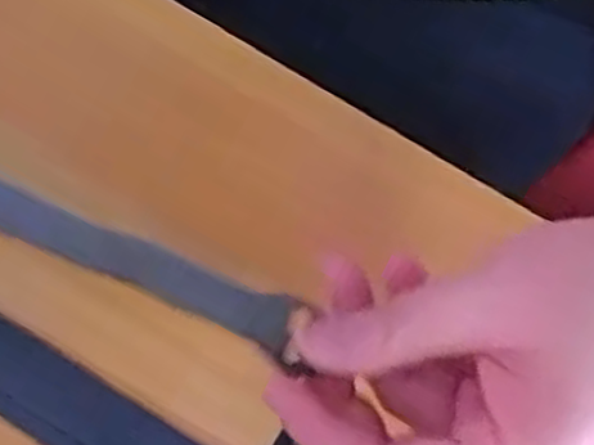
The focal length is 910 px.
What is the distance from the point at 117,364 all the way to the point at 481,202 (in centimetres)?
14.1

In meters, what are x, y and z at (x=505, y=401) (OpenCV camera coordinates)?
(0.051, 0.044, 0.238)

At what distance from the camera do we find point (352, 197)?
1.134ft

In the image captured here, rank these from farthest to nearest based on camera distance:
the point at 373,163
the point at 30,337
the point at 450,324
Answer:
the point at 373,163, the point at 30,337, the point at 450,324

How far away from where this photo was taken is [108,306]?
1.053 ft

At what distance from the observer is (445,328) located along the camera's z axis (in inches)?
9.83

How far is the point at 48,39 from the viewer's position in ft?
1.066

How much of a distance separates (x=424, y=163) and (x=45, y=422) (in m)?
0.164

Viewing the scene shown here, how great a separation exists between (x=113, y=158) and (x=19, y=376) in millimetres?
87

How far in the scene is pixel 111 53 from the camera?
0.338m

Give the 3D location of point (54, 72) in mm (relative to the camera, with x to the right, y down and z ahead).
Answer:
(-89, -55, 326)

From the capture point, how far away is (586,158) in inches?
18.96

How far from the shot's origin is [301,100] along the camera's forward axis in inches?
14.01

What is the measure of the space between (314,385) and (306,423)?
0.013m

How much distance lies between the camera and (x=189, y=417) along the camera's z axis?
30.9cm

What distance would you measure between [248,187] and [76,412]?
0.105m

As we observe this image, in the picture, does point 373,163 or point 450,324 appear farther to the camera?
point 373,163

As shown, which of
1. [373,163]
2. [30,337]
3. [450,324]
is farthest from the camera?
[373,163]

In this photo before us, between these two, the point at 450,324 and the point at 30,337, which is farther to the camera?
the point at 30,337

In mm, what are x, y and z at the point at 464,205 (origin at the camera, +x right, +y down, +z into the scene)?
(60, -7, 340)

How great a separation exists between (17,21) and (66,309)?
0.106 meters

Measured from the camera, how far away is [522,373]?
0.782ft
